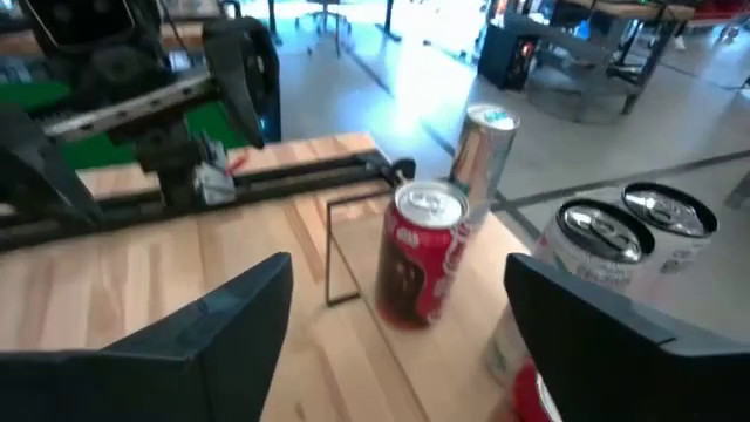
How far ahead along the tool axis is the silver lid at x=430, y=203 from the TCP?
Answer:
Around 16.4 centimetres.
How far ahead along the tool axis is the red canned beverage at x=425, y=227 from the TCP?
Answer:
Around 14.2 centimetres.
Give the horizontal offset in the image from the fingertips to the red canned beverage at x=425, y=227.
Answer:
2.5 centimetres to the right.
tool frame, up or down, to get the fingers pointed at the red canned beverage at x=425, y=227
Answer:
Down.
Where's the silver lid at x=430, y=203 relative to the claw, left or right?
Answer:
Right.
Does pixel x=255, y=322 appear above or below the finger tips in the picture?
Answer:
Below.
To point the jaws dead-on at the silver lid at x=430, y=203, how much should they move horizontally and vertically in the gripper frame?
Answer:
3.1 centimetres to the right; 3.9 centimetres down.
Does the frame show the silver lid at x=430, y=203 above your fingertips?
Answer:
Yes.
